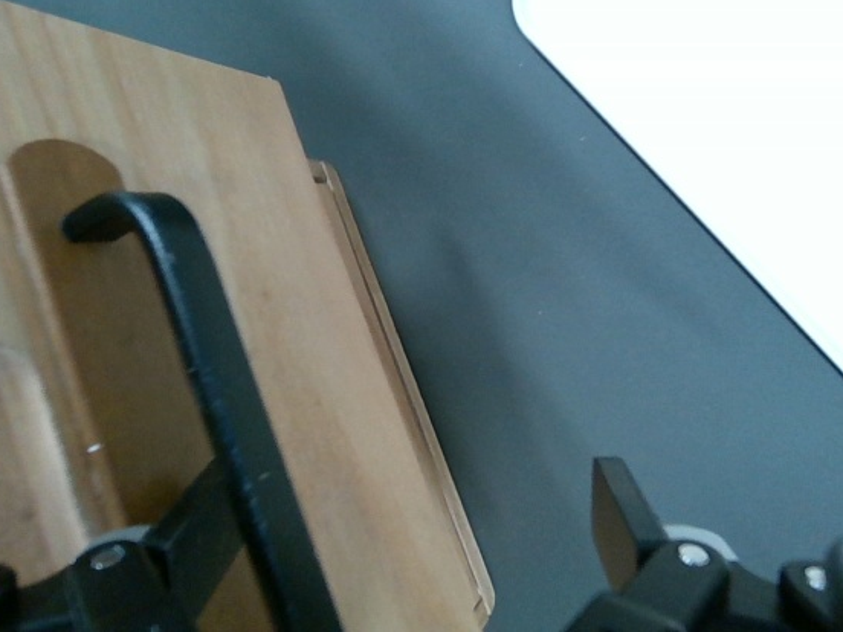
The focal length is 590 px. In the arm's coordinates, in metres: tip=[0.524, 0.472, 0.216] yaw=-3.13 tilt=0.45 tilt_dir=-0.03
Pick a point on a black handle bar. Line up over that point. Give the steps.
Black handle bar: pixel (200, 342)
Going straight down, the gripper lands at: (412, 468)
Error right in the image ≈ -0.022 m
Error up in the image ≈ 0.042 m
Image right, in the arm's axes = (cos(yaw), sin(yaw)) = (cos(-3.13), sin(-3.13)) = (-1.000, -0.012)
Image up, in the arm's axes = (-sin(yaw), cos(yaw)) = (0.012, -1.000)
Move = error right · image right + error up · image up = -0.022 · (-1.000, -0.012) + 0.042 · (0.012, -1.000) = (0.023, -0.042) m
Target = tip + move = (0.524, 0.472) + (0.023, -0.042) = (0.547, 0.430) m
Distance to move = √(0.023² + (-0.042)²) = 0.048 m
Lined up before moving (within 0.02 m)? 0.048 ≥ 0.02, so no
